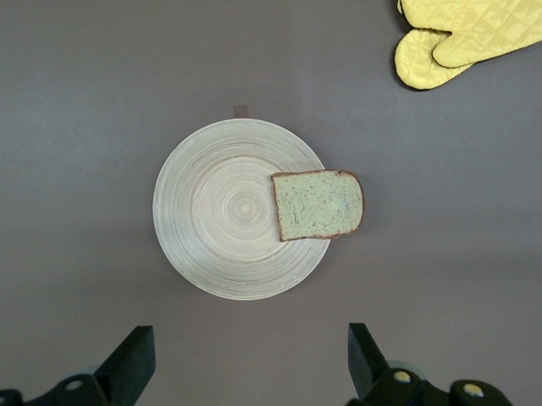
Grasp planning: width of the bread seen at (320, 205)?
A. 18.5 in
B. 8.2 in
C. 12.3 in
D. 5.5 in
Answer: D. 5.5 in
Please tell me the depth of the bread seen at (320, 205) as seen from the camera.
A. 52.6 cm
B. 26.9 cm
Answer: A. 52.6 cm
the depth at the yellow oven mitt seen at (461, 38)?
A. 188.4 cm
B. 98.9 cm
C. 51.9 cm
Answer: C. 51.9 cm
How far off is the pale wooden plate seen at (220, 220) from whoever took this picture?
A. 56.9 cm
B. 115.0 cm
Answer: A. 56.9 cm
